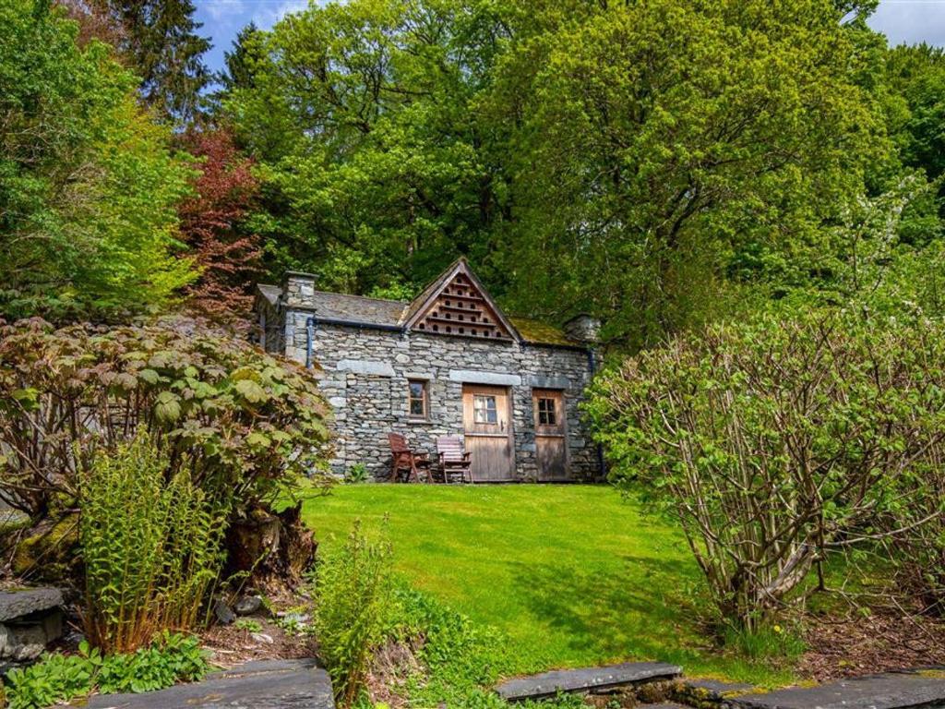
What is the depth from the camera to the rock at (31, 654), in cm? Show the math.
Edges: (13, 654), (43, 651)
Actual span parallel to the image plane ≈ 17.5 cm
Span in the image = sqrt((43 - 13)^2 + (654 - 651)^2) = 30 px
Focal length ≈ 650 px
Depth = focal length * actual span / span in the image = 650 * 17.5 / 30 = 379.2 cm
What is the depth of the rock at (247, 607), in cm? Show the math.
Edges: (234, 605), (264, 605)
Actual span parallel to the image plane ≈ 21.9 cm
Span in the image = 264 - 234 = 30 px
Depth = focal length * actual span / span in the image = 650 * 21.9 / 30 = 474.5 cm
